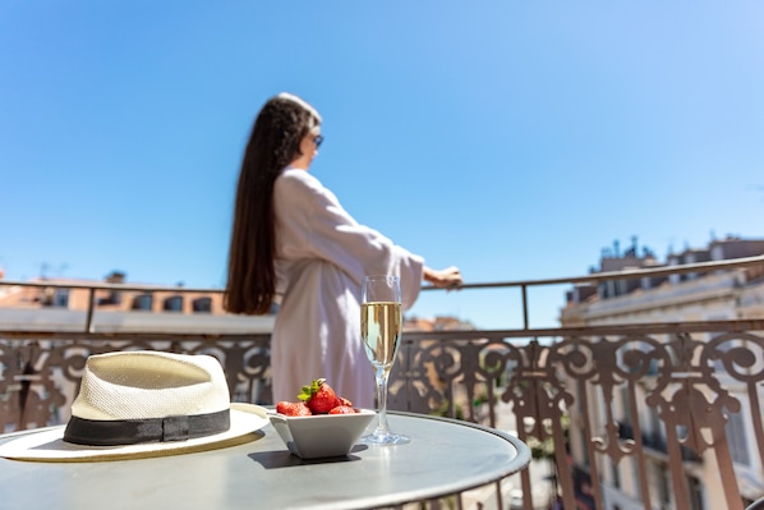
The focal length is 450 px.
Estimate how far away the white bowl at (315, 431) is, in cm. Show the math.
Endpoints: (268, 418), (375, 416)
True size: about 13.0 cm
Size in the image = sqrt((375 - 268)^2 + (418 - 416)^2) = 107 px
Distance = focal length * true size / size in the image = 450 * 13.0 / 107 = 54.7 cm
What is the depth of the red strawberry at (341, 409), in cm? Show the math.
Endpoints: (328, 411), (357, 411)
True size: about 3.7 cm
Size in the image = 357 - 328 = 29 px
Distance = focal length * true size / size in the image = 450 * 3.7 / 29 = 57.4 cm
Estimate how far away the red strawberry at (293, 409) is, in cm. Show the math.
Endpoints: (275, 409), (310, 409)
True size: about 4.5 cm
Size in the image = 310 - 275 = 35 px
Distance = focal length * true size / size in the image = 450 * 4.5 / 35 = 57.9 cm
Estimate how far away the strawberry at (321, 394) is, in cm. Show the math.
Endpoints: (305, 385), (327, 413)
True size: about 4.8 cm
Size in the image = sqrt((327 - 305)^2 + (413 - 385)^2) = 36 px
Distance = focal length * true size / size in the image = 450 * 4.8 / 36 = 60.0 cm
